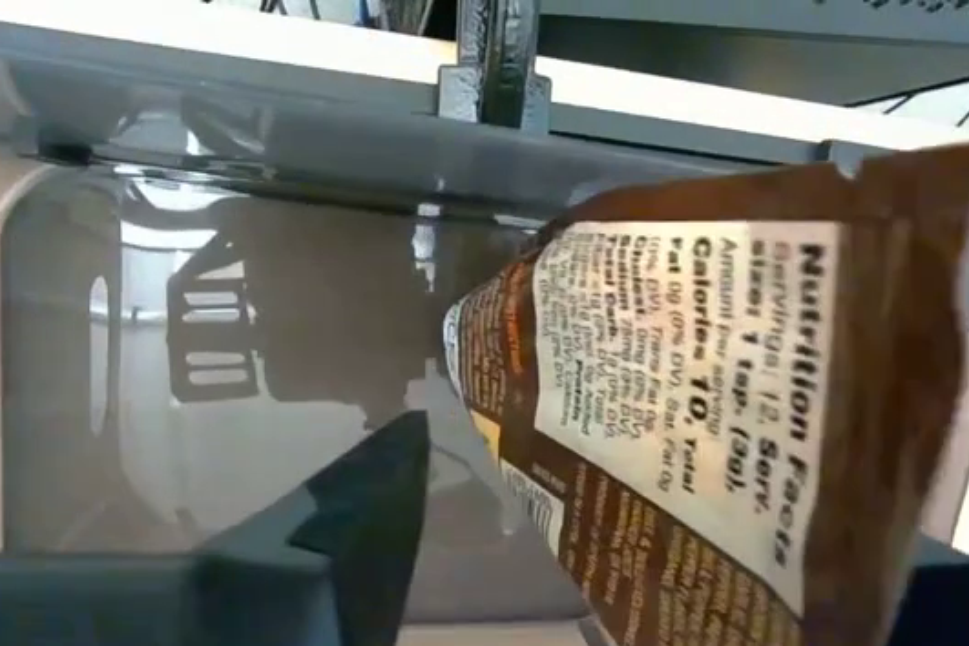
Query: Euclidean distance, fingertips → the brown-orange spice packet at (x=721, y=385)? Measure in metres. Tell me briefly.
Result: The brown-orange spice packet at (x=721, y=385) lies roughly 0.056 m from the fingertips.
